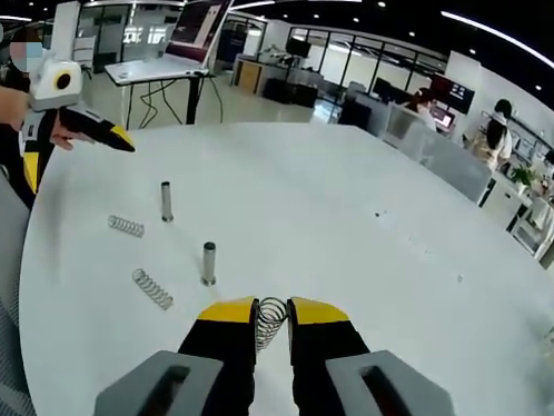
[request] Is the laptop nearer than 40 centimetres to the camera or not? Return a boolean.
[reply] False
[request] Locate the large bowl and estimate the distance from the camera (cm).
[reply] Can't see any large bowl.
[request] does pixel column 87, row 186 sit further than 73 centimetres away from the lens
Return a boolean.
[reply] False
